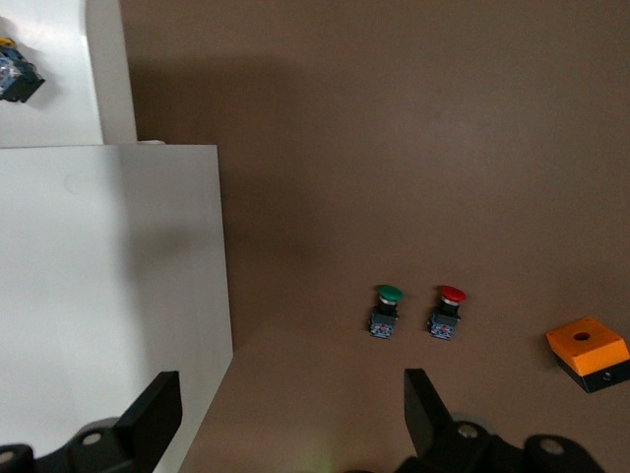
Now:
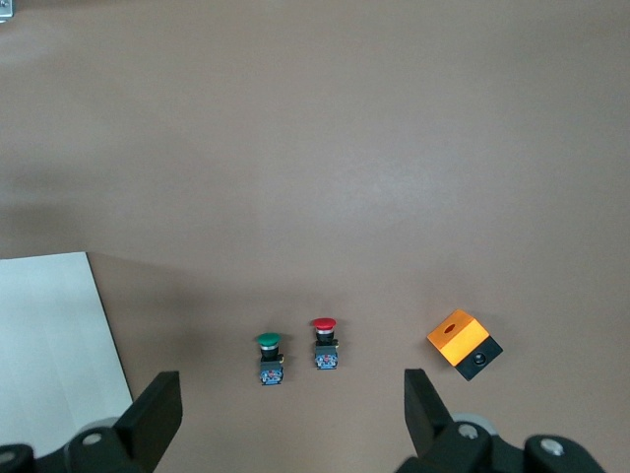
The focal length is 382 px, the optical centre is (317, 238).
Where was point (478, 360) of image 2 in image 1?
[607, 377]
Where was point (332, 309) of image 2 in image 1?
[460, 280]
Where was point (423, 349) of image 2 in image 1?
[537, 344]
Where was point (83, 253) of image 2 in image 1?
[217, 147]
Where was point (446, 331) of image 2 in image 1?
[576, 338]
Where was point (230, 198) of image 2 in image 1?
[398, 133]
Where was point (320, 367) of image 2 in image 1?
[434, 334]
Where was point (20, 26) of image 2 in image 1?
out of view
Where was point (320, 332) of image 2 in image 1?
[446, 301]
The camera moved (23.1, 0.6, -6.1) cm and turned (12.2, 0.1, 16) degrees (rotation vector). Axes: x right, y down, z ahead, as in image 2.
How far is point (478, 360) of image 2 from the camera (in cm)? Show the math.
Match in image 1: (607, 377)
Lens distortion: small
With the camera's turn undone = (607, 377) rotated by (-12.2, -0.1, -16) degrees = (671, 380)
Parallax in x = 671 - 478 = 193 px
Pixels from centre = 671 - 317 = 354 px
Depth = (focal length * move right - pixels from centre * move ahead) / parallax = (382 * 23.1 - 354 * (-6.1)) / 193 = (8824.2 - (-2159.4)) / 193 = 10983.6 / 193 = 56.9 cm
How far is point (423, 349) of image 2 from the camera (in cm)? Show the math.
Match in image 1: (537, 344)
Lens distortion: small
With the camera's turn undone = (537, 344) rotated by (-12.2, -0.1, -16) degrees = (585, 365)
Parallax in x = 585 - 423 = 162 px
Pixels from centre = 585 - 317 = 268 px
Depth = (focal length * move right - pixels from centre * move ahead) / parallax = (382 * 23.1 - 268 * (-6.1)) / 162 = (8824.2 - (-1634.8)) / 162 = 10459 / 162 = 64.6 cm
